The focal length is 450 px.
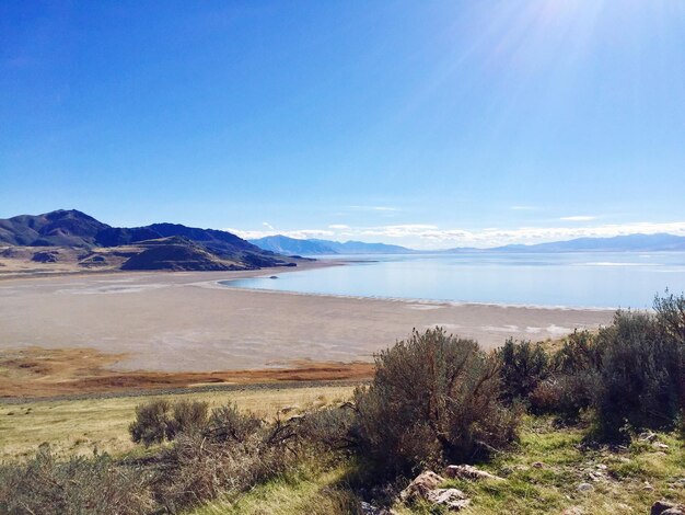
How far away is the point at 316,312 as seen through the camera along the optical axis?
48.6m

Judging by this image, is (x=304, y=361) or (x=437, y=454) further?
(x=304, y=361)

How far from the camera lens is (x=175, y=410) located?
12.1 meters

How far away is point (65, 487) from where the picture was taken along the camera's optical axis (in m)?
4.67

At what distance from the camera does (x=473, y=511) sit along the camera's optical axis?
13.0ft

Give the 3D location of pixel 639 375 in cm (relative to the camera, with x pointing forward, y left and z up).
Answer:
(637, -421, -167)

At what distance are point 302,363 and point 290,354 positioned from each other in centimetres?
273

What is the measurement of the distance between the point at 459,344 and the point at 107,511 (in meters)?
4.79

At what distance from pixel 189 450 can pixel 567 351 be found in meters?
7.67

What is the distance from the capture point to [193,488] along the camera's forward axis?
5570 mm

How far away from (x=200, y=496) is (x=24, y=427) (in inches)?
495

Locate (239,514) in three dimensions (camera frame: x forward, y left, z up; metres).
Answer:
(4.73, 1.09, -2.70)

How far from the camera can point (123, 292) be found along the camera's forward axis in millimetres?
70625

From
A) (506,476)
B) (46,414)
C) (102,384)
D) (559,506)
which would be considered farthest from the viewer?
(102,384)

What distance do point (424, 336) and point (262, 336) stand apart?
3247 cm

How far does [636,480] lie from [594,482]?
0.37 meters

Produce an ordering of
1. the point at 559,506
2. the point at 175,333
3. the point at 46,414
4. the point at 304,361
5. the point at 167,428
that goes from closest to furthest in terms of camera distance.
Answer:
the point at 559,506 < the point at 167,428 < the point at 46,414 < the point at 304,361 < the point at 175,333

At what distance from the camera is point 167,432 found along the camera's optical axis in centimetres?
1152

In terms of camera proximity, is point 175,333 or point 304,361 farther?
point 175,333

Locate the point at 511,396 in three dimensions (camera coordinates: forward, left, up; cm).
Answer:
(846, -318, -261)

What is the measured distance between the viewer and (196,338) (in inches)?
1454

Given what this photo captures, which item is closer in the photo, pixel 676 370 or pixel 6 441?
pixel 676 370

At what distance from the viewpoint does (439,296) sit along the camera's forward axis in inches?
2376
